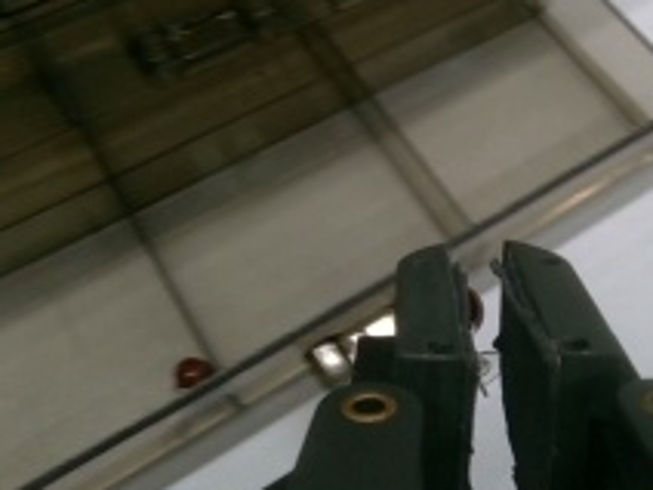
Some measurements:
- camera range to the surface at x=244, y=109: 18.4 cm.
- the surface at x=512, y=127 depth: 20.2 cm.
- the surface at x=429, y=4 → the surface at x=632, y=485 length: 15.8 cm.
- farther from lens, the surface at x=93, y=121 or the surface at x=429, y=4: The surface at x=429, y=4.
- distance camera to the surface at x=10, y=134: 15.7 cm.
